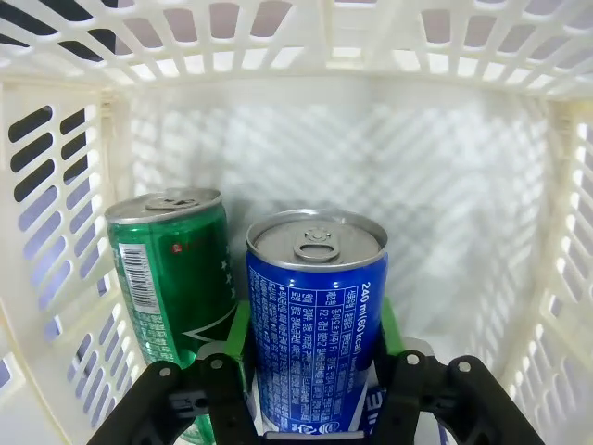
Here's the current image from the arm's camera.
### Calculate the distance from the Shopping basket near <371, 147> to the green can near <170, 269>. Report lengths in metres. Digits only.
0.098

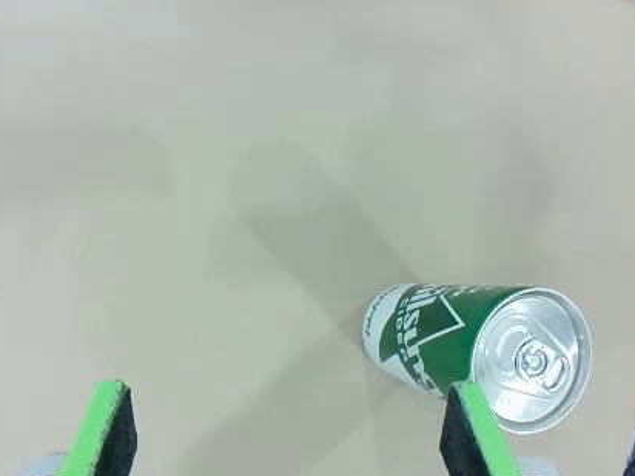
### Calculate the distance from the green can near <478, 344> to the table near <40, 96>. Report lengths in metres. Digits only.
0.259

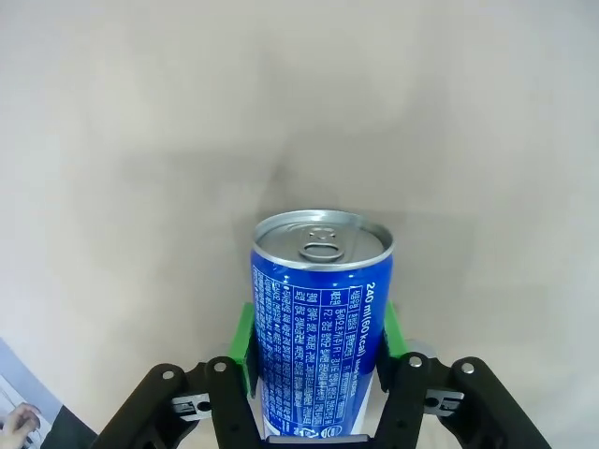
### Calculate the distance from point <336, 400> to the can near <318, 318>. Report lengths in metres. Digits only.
0.039

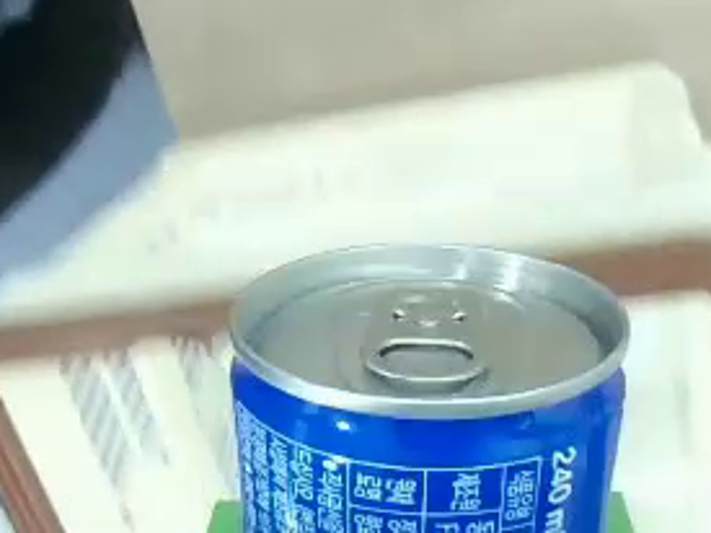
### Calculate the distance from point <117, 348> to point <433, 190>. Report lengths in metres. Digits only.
0.116

